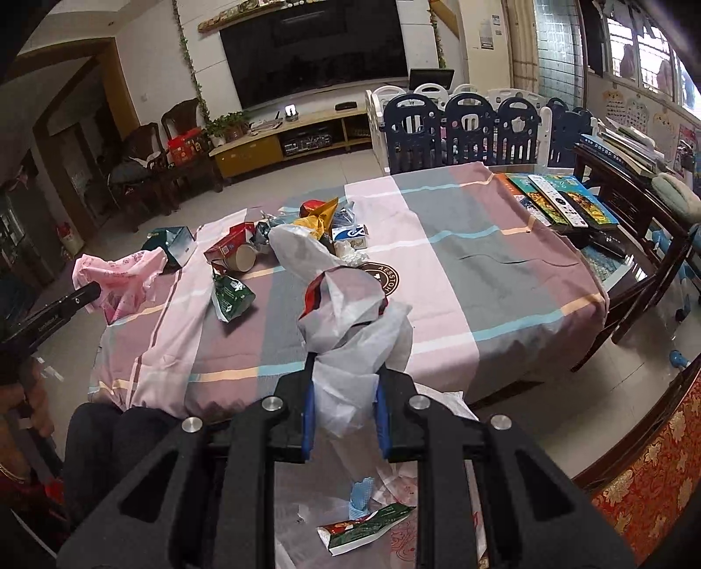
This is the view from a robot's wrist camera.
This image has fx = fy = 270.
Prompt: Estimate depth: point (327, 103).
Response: 221.9 cm

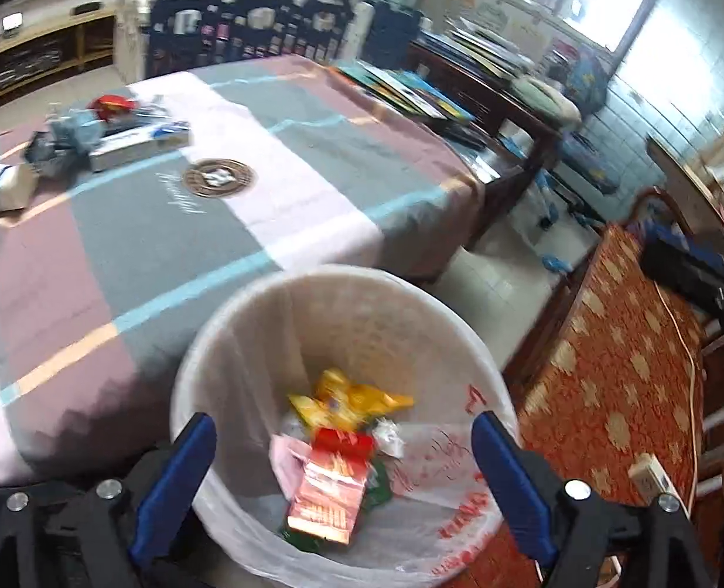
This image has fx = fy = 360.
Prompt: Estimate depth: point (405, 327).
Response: 36.9 cm

